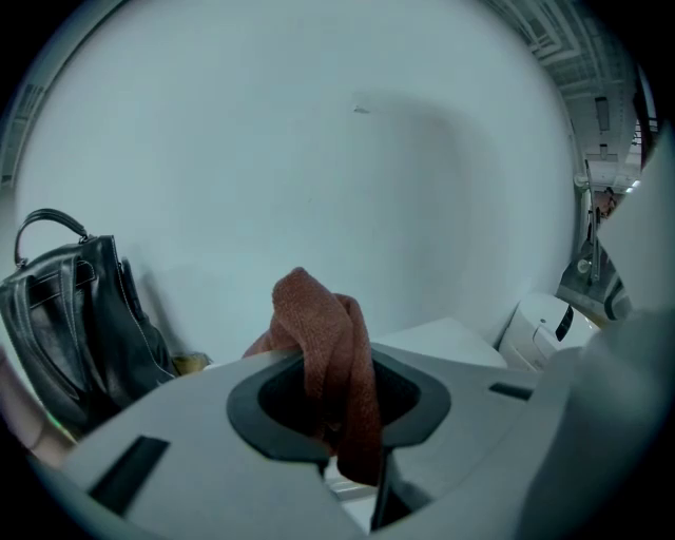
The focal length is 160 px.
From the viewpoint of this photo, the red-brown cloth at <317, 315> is 6.9 cm away.
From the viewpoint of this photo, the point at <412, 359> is 6.2 cm away.
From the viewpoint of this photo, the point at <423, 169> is 23.5 cm away.
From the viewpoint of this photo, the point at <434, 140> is 22.2 cm away.
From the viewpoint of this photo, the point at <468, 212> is 27.5 cm away.
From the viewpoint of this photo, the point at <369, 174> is 22.5 cm away.
